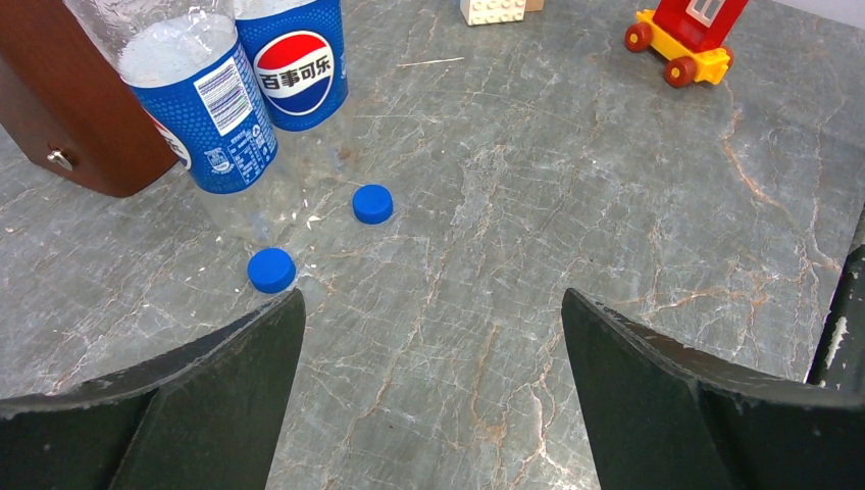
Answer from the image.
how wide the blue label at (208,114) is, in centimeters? 5.3 centimeters
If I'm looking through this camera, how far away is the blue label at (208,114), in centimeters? 22.1 centimeters
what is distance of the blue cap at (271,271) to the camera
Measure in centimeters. 29.5 centimeters
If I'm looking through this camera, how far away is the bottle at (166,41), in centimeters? 18.9 centimeters
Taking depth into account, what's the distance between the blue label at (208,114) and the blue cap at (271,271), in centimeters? 11.1 centimeters
